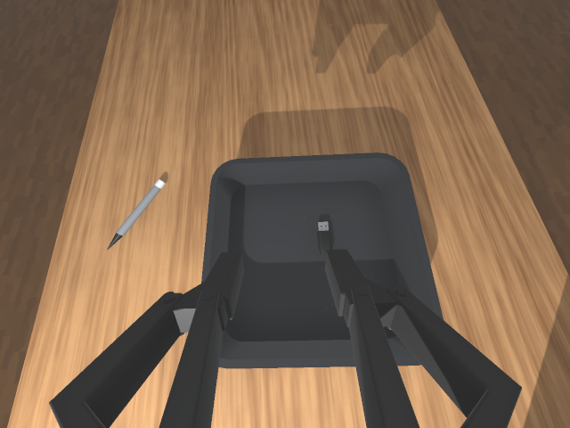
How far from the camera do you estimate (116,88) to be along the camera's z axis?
35.4 cm

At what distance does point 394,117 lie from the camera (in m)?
0.316

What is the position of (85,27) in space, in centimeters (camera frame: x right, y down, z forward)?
(-173.6, -162.7, 181.4)

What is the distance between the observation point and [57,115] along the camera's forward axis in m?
1.517

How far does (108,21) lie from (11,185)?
1.593m

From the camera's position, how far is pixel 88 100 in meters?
1.552

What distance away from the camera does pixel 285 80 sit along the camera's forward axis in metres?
0.346

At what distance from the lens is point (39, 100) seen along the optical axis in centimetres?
156.9

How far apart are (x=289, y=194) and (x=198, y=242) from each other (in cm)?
13.3

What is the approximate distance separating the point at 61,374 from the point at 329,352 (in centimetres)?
29.0

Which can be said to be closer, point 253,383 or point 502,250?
point 253,383

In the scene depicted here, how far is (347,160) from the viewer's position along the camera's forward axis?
0.770 ft

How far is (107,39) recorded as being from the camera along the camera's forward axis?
1754 millimetres

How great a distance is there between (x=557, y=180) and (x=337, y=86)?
1.769 meters

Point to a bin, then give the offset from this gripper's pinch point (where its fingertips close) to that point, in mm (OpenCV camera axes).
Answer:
[291,261], offset (8, 32, 139)

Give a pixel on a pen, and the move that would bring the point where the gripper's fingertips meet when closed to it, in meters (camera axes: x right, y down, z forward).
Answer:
(137,211), offset (-0.193, -0.028, 0.160)

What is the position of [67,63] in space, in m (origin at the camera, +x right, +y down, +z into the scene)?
(-1.760, -1.213, 1.681)

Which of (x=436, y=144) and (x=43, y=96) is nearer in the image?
(x=436, y=144)

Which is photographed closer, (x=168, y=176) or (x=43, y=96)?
(x=168, y=176)
